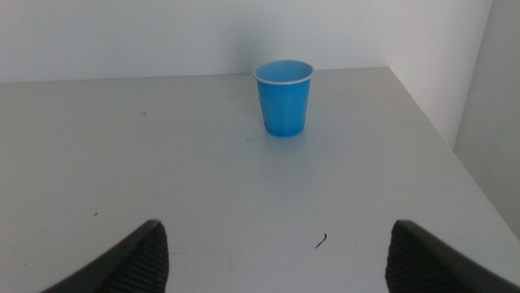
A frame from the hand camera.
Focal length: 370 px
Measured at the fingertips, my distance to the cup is 30.1 cm.
